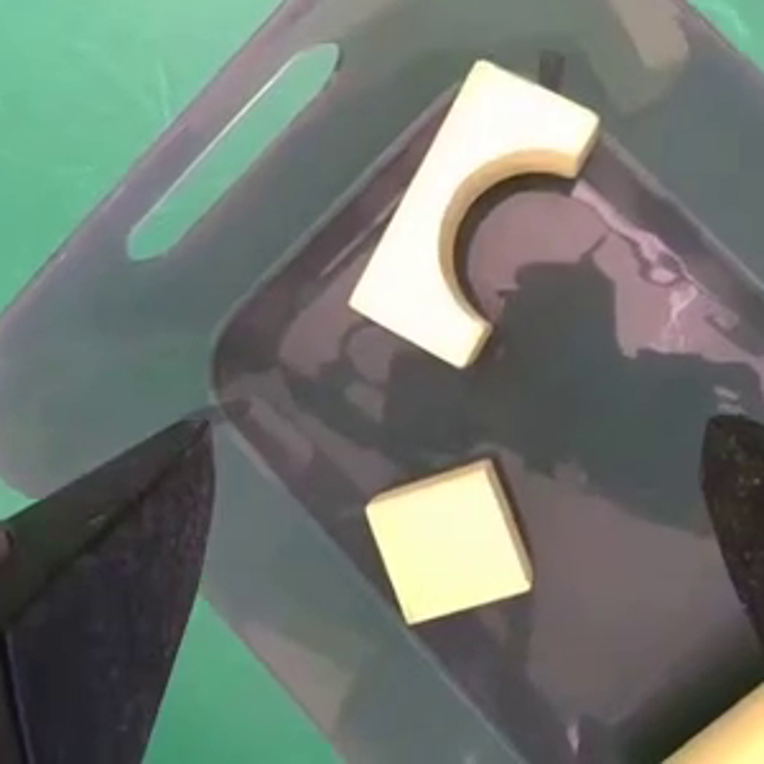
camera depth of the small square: 18.9 centimeters.
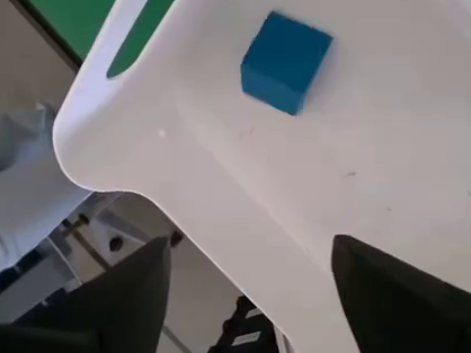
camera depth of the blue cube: 15.8 centimeters.
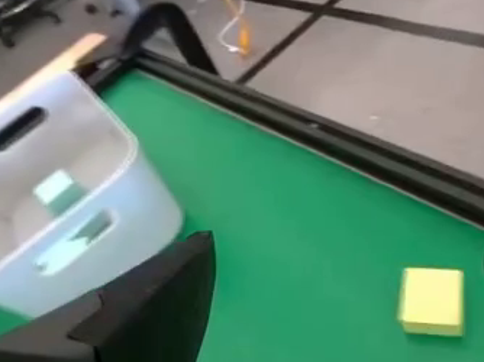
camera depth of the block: 24.0 centimeters.
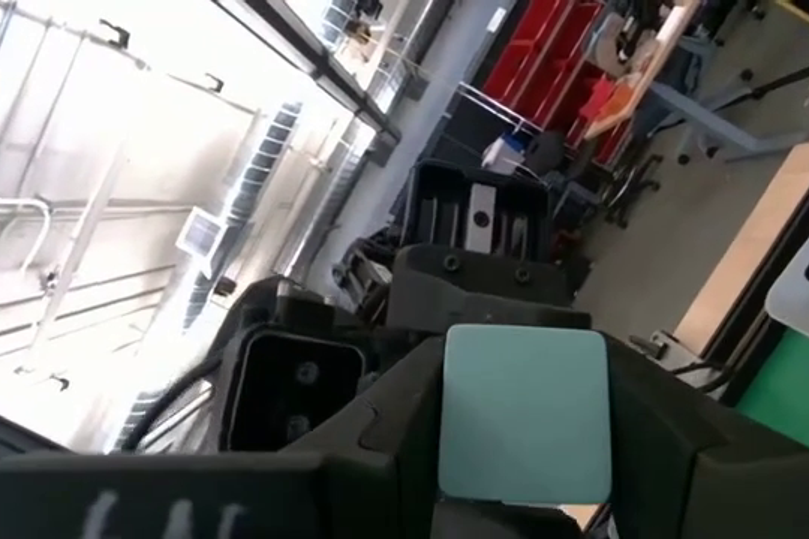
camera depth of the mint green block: 8.2 centimeters.
